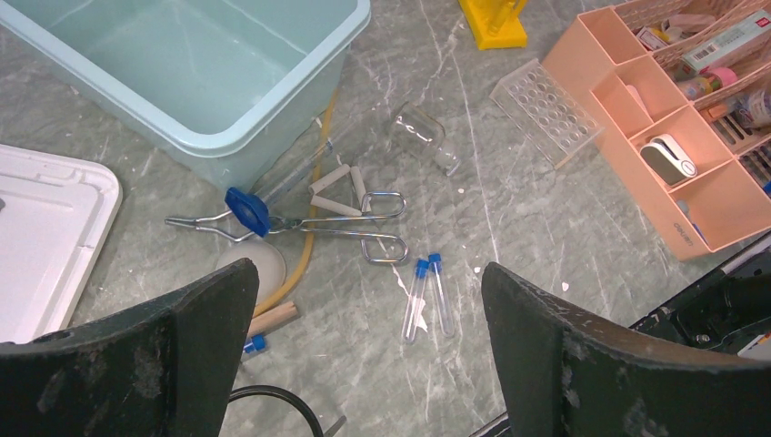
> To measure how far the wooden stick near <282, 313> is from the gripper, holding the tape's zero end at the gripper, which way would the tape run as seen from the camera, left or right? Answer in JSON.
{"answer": "left"}
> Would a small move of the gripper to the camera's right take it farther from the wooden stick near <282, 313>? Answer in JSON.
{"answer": "yes"}
